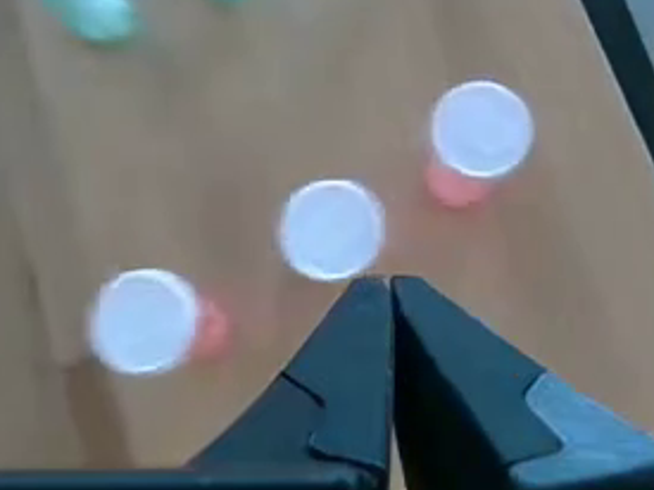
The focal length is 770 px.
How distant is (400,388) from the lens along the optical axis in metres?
0.090

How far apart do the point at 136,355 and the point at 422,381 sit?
5.12 inches

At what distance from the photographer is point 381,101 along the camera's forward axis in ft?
0.872

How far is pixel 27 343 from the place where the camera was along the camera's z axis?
1.358ft

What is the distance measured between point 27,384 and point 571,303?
0.951 feet

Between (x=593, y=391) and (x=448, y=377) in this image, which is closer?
(x=448, y=377)

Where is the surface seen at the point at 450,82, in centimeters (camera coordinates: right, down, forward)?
(4.3, -5.7, 26.5)

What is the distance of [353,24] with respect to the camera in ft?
0.886

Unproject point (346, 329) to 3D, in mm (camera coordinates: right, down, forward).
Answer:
(2, 9, 87)

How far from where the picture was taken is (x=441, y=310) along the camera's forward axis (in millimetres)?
93

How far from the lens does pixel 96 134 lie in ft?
0.888

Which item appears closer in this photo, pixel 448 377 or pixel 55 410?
pixel 448 377

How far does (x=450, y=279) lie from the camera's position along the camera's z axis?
0.256 m

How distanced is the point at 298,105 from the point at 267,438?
214 mm

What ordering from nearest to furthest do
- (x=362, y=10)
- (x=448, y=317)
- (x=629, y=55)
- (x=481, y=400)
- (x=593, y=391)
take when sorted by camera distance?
(x=481, y=400) < (x=448, y=317) < (x=593, y=391) < (x=362, y=10) < (x=629, y=55)

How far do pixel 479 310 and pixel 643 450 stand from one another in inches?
7.67

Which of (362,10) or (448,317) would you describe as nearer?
(448,317)

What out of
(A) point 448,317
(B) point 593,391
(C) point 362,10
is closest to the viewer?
(A) point 448,317

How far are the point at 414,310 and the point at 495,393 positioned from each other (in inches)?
0.88

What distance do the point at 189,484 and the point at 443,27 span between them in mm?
253

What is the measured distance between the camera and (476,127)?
7.86 inches

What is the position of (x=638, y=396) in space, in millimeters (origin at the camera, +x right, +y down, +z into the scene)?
(98, 47, 248)

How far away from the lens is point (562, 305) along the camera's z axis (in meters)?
0.253
